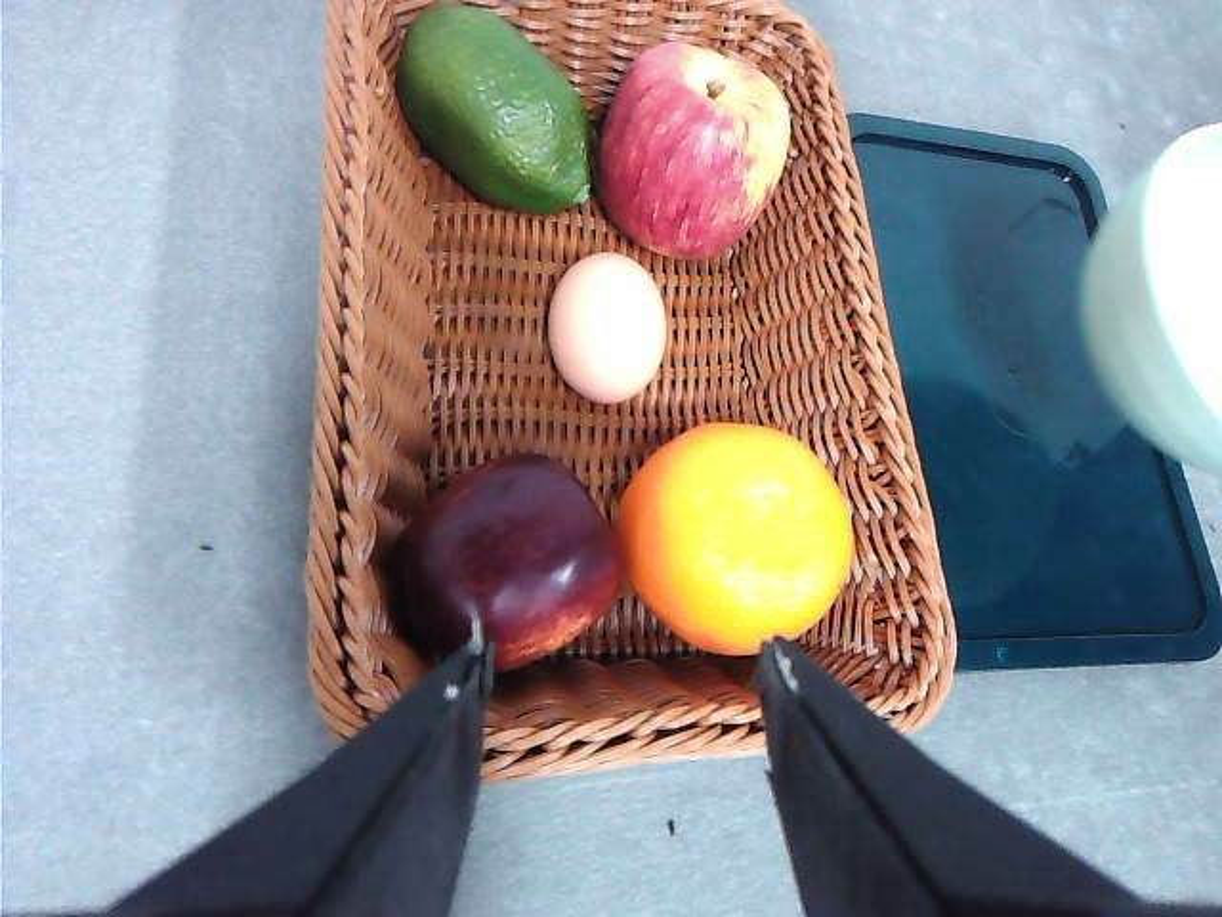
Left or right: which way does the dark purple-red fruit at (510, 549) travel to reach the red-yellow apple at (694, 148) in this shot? right
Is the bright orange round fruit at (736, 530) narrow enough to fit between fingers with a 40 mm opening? no
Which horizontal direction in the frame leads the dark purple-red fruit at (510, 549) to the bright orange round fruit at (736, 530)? right
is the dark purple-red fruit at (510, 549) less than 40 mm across no
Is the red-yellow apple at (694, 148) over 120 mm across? no
